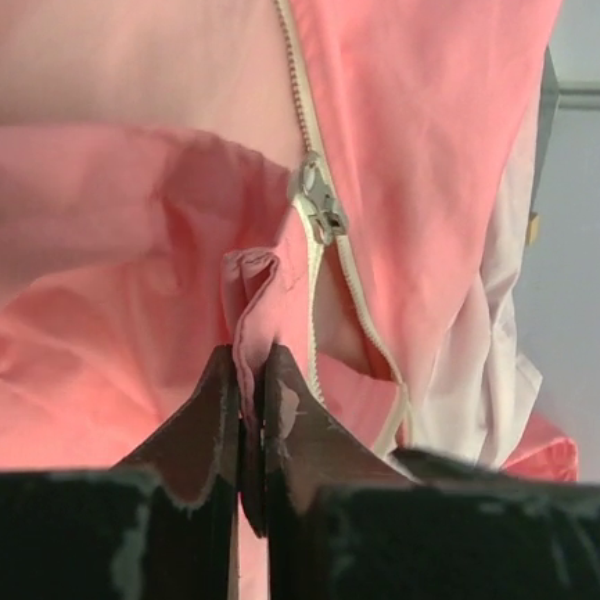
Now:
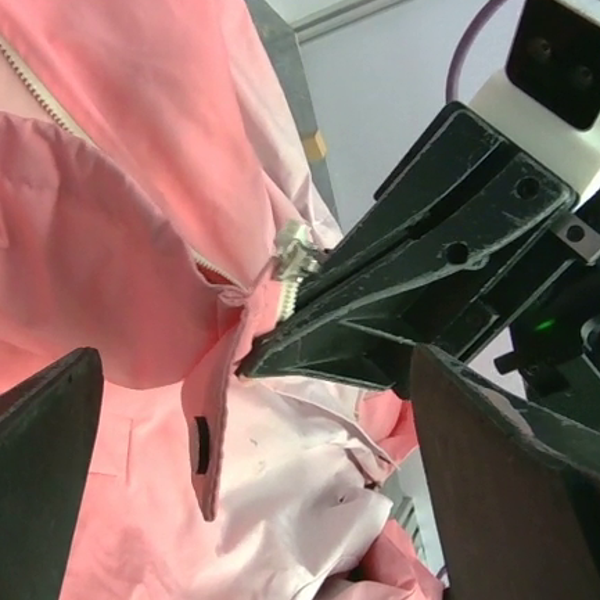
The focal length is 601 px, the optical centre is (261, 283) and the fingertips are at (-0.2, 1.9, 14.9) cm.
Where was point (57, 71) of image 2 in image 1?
[333, 87]
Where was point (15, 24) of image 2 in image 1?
[317, 23]
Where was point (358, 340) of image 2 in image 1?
out of view
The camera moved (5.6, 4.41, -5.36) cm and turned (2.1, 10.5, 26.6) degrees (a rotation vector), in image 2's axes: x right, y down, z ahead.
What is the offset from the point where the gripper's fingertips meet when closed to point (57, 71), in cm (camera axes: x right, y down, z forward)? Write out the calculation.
In image 1: (333, 87)
Lens distortion: small
Without the rotation = (333, 87) rotated by (-2.1, -10.5, -26.6) degrees = (136, 123)
Shift in x = 136 - 57 = 79 px
Pixels from centre = 136 - 261 = -125 px
Depth = (focal length * move right - pixels from centre * move ahead) / shift = (601 * 5.6 - (-125) * (-5.36)) / 79 = (3365.6 - 670) / 79 = 2695.6 / 79 = 34.1 cm
Right of the camera ~ -11.7 cm
Down from the camera ~ -12.2 cm
Offset = (right, down, depth) - fingertips = (-11.7, -12.2, 34.1) - (-0.2, 1.9, 14.9) = (-11.5, -14.1, 19.2) cm
If I closed now, would that point be between the fingertips? no
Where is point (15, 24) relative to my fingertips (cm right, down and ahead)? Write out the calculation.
In image 1: (317, 23)
Lens distortion: small
Without the rotation = (317, 23) rotated by (-2.1, -10.5, -26.6) degrees = (93, 71)
Shift in x = 93 - 15 = 78 px
Pixels from centre = 93 - 261 = -168 px
Depth = (focal length * move right - pixels from centre * move ahead) / shift = (601 * 5.6 - (-168) * (-5.36)) / 78 = (3365.6 - 900.48) / 78 = 2465.12 / 78 = 31.6 cm
Right of the camera ~ -13.1 cm
Down from the camera ~ -13.8 cm
Offset = (right, down, depth) - fingertips = (-13.1, -13.8, 31.6) - (-0.2, 1.9, 14.9) = (-12.9, -15.7, 16.7) cm
If I closed now, would that point be between the fingertips? no
